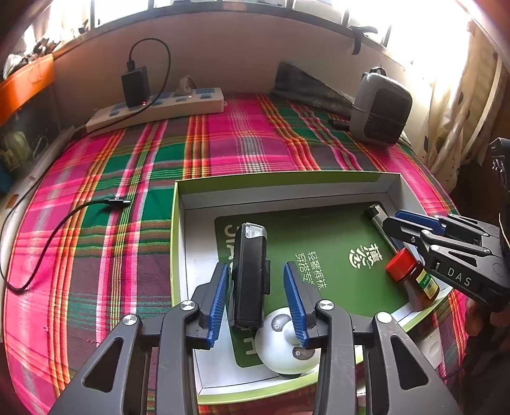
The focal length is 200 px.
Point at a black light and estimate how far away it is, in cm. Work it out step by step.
Pixel: (250, 275)
Edges: (232, 275), (270, 275)
Span in the image = 270 - 232 = 38 px
Physical span ≈ 2.3 cm
Depth = focal length × physical span / span in the image = 200 × 2.3 / 38 = 12.1 cm
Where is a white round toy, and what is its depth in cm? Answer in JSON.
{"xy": [280, 351], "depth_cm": 9.0}
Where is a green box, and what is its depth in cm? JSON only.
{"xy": [287, 178], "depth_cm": 16.0}
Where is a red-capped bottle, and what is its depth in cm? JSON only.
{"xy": [411, 281], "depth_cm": 12.2}
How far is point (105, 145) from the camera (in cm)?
22.2
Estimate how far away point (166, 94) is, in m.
0.282
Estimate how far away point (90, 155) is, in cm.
20.6
